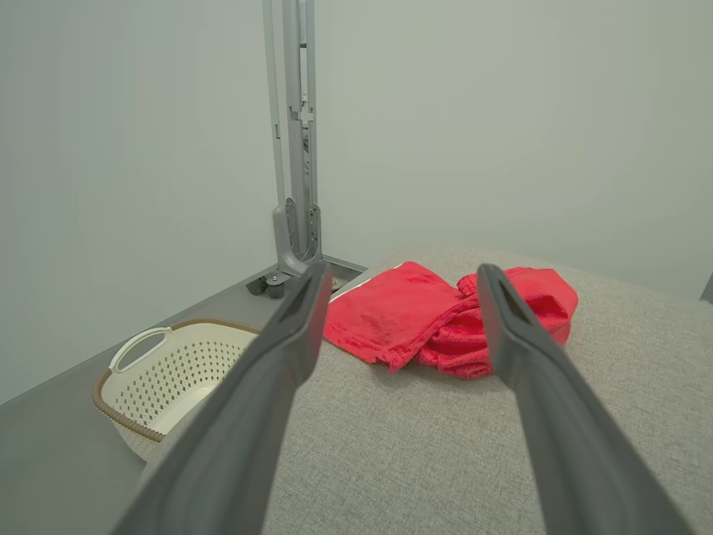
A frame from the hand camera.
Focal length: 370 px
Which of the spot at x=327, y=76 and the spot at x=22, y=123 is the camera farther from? The spot at x=327, y=76
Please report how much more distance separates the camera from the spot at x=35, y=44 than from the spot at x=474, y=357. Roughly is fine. 257 millimetres
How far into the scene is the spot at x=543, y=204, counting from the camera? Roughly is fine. 759 millimetres
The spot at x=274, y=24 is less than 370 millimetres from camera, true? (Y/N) N
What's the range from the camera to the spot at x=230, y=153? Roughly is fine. 867 millimetres
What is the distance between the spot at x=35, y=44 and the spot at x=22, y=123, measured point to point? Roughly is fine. 116 millimetres
